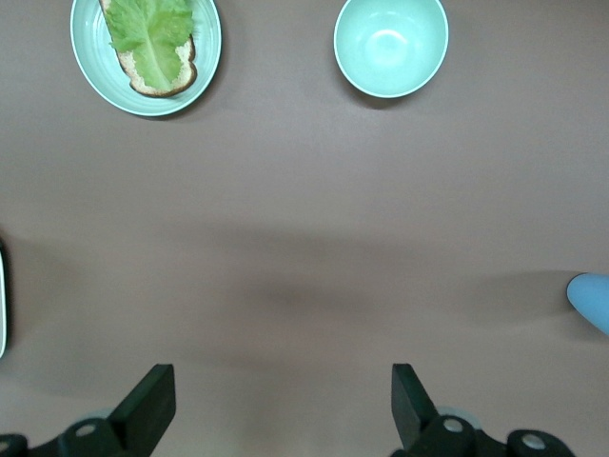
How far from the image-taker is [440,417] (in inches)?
4.34

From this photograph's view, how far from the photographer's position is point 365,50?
1.570 ft

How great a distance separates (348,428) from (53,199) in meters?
0.583

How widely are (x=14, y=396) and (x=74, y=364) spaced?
128 millimetres

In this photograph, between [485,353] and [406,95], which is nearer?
[406,95]

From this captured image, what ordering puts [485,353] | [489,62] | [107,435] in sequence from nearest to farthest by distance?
[107,435] → [489,62] → [485,353]

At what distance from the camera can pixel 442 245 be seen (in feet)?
1.750

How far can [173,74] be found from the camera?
47.5 centimetres

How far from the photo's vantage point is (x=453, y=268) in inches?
21.22

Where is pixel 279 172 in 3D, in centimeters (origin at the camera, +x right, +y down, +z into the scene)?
(-4.0, -8.5, 52.4)

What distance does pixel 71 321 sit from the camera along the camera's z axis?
0.586m

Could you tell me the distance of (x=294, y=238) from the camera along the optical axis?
54.2 cm

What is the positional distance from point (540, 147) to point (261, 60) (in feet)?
1.310

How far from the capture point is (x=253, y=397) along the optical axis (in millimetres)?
596

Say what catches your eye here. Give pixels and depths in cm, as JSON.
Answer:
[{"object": "nested blue cups", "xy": [592, 297], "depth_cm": 48.1}, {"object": "green plate", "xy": [90, 71], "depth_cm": 48.9}, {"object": "green bowl", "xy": [390, 47], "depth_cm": 47.8}]

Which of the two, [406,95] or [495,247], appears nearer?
[406,95]

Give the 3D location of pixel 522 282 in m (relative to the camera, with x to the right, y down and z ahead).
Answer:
(0.317, 0.073, 0.538)

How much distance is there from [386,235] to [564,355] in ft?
1.093
